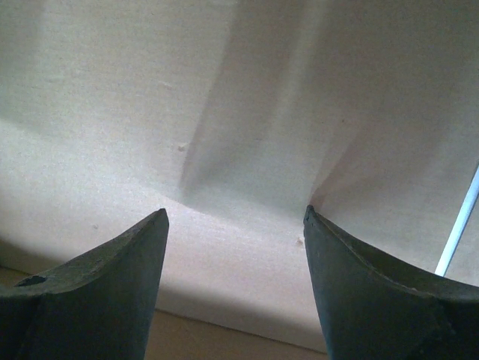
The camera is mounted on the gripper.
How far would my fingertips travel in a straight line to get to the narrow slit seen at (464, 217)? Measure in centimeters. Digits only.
9.6
